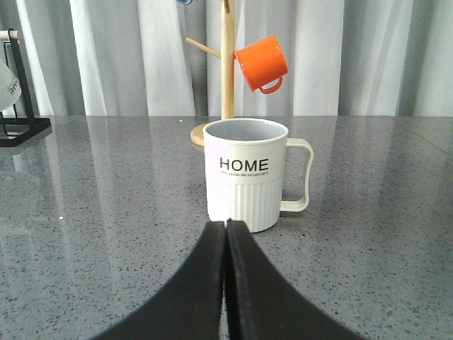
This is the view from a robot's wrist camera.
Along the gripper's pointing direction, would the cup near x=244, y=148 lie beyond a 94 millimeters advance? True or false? true
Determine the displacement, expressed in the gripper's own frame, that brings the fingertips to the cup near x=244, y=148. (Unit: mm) right by 13 / down by 24 / forward by 188
